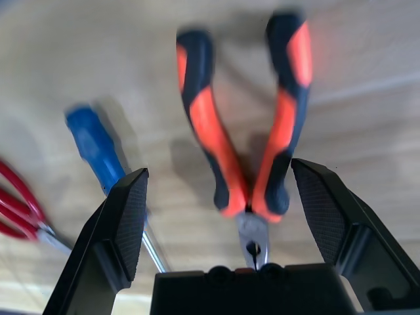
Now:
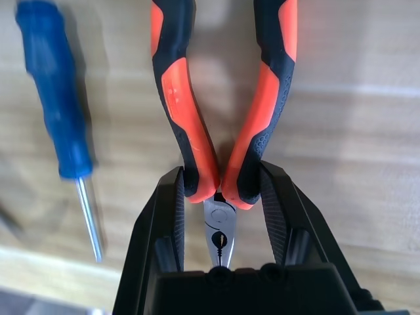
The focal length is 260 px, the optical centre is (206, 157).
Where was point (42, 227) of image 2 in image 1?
hidden
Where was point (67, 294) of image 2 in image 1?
out of view
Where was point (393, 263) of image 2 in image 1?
out of view
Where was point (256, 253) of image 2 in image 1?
hidden
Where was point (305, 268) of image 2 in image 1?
on the gripper
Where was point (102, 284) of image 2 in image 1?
out of view
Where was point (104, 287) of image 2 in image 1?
out of view
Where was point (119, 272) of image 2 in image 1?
hidden
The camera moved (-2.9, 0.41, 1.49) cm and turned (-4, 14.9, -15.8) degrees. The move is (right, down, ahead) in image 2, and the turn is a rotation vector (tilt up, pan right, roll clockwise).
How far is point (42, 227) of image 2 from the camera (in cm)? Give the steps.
In image 1: hidden, so can't triangulate
Depth by eye: about 19.4 cm
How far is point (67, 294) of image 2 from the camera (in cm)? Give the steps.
In image 1: out of view, so can't triangulate
Depth by eye: about 22.3 cm
